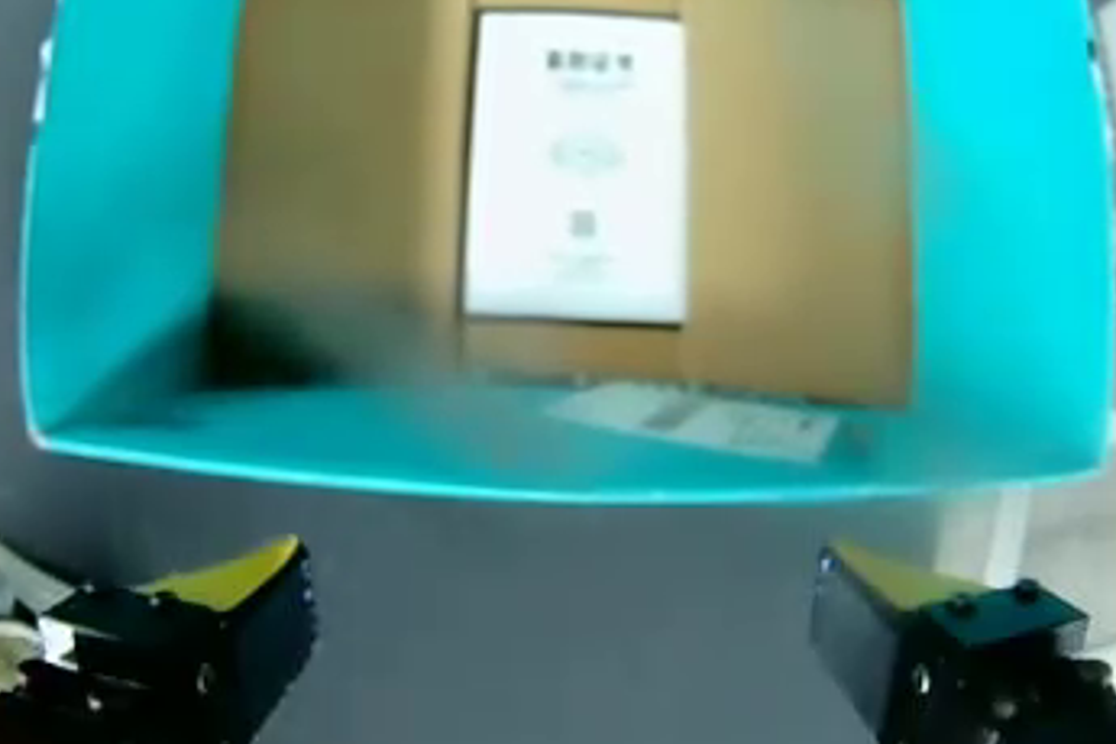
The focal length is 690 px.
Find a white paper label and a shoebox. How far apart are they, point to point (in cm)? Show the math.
White paper label: at (577, 169), depth ≈ 34.7 cm
Shoebox: at (570, 101), depth ≈ 34.7 cm
Offset in the image plane ≈ 3.7 cm
Depth offset = 34.7 − 34.7 = 0.0 cm
Distance = √(offset in the image plane² + depth offset²) = √(3.7² + 0.0²) = 3.7 cm
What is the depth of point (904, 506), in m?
0.355
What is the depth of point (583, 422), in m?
0.269
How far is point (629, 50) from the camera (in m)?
0.346
